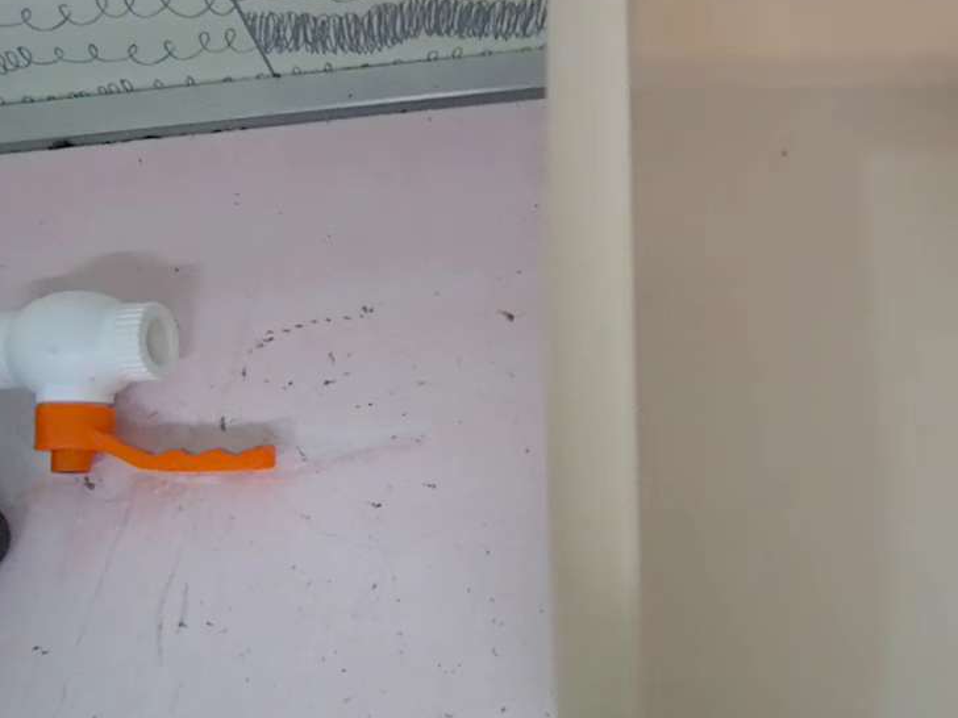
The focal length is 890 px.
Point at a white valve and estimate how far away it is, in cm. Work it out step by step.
Pixel: (82, 342)
Endpoints: (73, 291), (73, 401)
Size in pixels = 401 - 291 = 110 px
Real size: about 4.1 cm
Depth = focal length * real size / size in pixels = 890 * 4.1 / 110 = 33.2 cm
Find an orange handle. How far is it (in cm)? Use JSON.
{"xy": [73, 429], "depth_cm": 34.7}
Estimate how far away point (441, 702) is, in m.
0.33
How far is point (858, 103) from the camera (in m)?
0.17
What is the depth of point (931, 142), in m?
0.17
